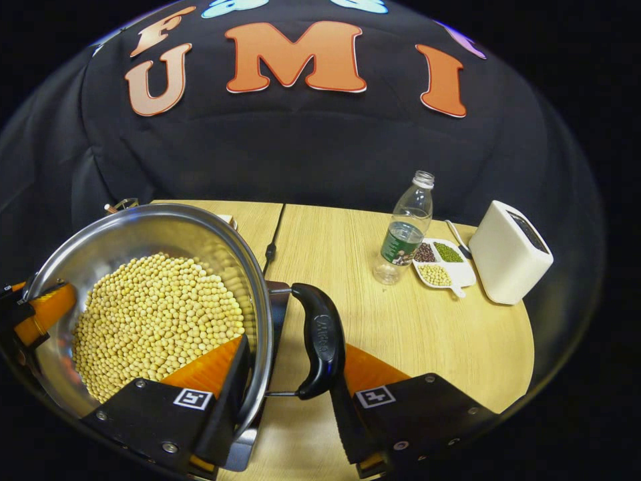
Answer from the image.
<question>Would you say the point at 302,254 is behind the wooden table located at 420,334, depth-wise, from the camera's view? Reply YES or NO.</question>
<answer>YES.</answer>
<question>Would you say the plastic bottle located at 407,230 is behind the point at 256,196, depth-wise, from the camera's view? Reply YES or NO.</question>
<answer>NO.</answer>
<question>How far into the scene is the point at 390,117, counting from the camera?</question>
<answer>About 0.427 meters.</answer>
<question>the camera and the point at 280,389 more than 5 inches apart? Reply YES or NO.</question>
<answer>YES.</answer>
